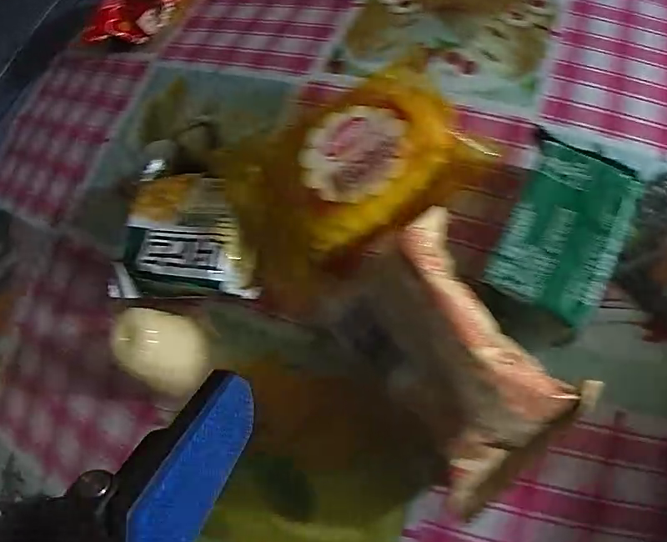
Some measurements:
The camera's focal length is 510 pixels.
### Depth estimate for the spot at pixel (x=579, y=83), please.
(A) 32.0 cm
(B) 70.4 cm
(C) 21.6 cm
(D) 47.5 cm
(C)

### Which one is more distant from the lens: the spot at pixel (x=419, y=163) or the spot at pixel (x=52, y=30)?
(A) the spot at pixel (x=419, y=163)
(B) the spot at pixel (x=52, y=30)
(B)

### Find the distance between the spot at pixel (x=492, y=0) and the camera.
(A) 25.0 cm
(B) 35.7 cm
(A)

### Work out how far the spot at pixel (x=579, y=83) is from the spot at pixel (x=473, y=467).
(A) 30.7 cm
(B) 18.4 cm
(B)

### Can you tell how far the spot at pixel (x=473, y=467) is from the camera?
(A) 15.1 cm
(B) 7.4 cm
(A)

